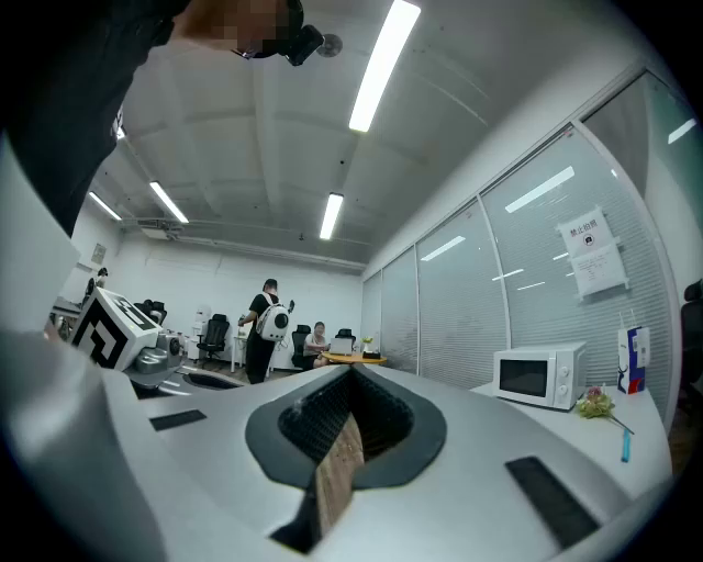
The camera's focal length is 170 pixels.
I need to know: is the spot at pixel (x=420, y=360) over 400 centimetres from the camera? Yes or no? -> no
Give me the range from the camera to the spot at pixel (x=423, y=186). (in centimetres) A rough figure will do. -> 210 centimetres
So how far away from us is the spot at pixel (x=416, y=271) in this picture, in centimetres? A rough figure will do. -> 207 centimetres
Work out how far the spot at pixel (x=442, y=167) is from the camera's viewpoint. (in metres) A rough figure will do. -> 1.73 metres
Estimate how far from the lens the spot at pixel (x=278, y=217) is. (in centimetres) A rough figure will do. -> 354 centimetres
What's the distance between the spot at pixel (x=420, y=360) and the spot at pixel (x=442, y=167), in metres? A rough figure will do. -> 2.41 metres
